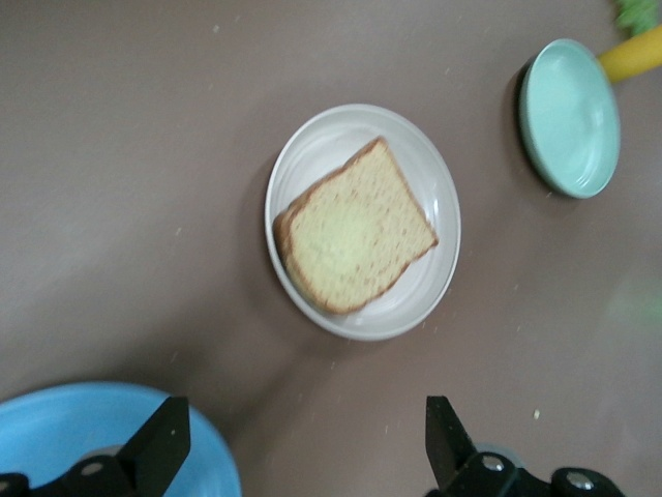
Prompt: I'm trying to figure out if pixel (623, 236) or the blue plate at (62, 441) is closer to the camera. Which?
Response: the blue plate at (62, 441)

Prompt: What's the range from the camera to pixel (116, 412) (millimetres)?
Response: 251 mm

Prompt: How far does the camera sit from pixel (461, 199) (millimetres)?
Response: 439 mm

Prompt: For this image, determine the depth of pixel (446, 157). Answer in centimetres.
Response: 43.2 cm

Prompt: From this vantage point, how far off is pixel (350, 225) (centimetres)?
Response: 34.4 cm

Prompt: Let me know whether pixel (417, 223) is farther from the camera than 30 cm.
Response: yes

